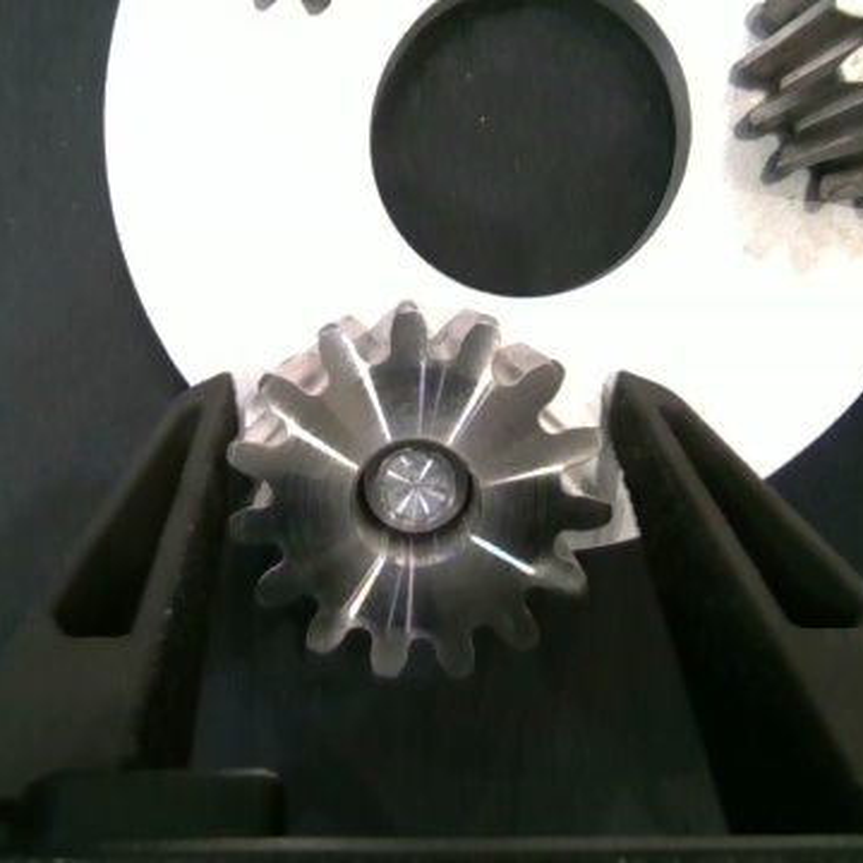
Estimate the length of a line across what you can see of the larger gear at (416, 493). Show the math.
Real size ~ 4.5 cm
Edges: (316, 599), (546, 357)
Apparent size = sqrt((546 - 316)**2 + (599 - 357)**2) = 334 px
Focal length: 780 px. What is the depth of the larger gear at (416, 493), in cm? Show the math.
Depth = focal length * real size / apparent size = 780 * 4.5 / 334 = 10.5 cm
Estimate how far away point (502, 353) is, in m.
0.11
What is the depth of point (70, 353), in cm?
14.0
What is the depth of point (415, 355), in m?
0.10
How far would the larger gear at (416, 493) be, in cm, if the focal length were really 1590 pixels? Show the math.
Depth = focal length * real size / apparent size = 1590 * 4.5 / 334 = 21.4 cm
